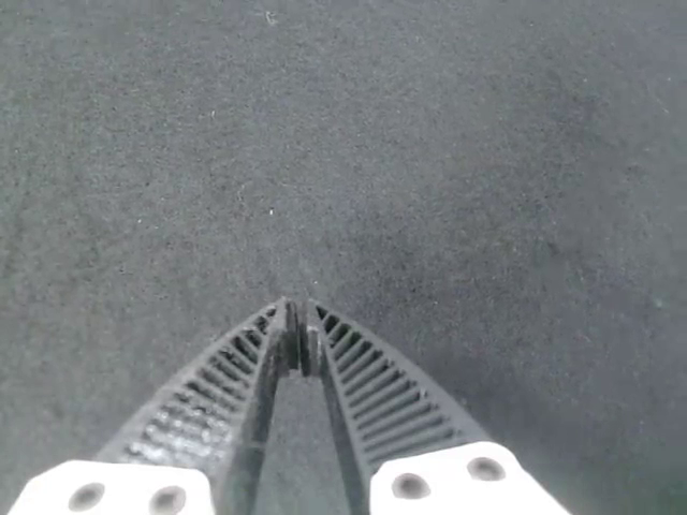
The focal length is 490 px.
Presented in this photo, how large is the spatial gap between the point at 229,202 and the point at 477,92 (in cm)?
10.3

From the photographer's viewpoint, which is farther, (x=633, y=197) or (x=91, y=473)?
(x=633, y=197)

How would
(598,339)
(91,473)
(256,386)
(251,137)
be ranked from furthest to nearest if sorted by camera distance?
(251,137) → (598,339) → (256,386) → (91,473)

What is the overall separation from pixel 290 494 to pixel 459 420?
0.085 metres

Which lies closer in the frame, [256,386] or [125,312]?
[256,386]

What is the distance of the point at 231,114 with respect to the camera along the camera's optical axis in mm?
191

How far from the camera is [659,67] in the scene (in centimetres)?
18.7

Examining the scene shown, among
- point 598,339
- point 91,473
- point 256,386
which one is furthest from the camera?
point 598,339

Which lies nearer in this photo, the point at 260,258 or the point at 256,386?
the point at 256,386

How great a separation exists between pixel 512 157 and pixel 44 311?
0.577 ft

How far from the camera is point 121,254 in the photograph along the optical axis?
0.176 m

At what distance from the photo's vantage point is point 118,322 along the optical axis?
16.9 centimetres

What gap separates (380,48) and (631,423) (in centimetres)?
16.0

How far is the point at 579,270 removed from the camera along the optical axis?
16.7cm

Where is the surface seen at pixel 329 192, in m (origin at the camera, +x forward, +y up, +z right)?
(0.179, 0.021, -0.003)

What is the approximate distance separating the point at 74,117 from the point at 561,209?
0.188 m

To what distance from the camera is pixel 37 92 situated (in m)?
0.197

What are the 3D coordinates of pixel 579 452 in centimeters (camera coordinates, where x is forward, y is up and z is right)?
(15.1, -6.2, 7.5)

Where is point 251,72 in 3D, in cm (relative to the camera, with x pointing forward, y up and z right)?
(19.6, 7.1, -3.4)

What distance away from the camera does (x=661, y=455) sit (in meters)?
0.149

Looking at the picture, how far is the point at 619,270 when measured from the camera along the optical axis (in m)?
0.166

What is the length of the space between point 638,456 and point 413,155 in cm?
12.2

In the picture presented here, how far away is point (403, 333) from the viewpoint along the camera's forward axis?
16.4cm
